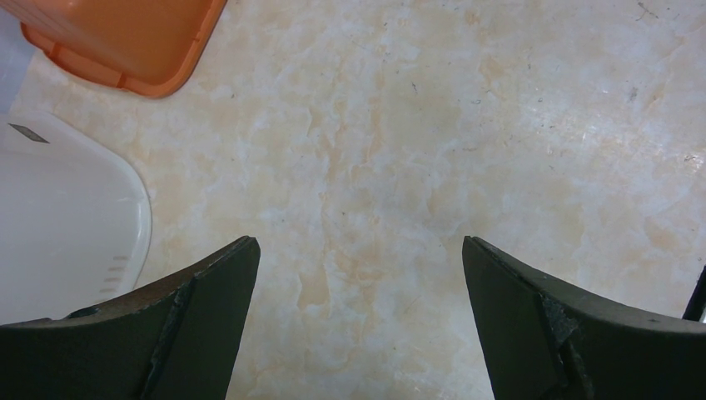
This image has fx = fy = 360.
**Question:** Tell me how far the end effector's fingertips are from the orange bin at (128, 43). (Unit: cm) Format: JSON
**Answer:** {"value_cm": 32.2}

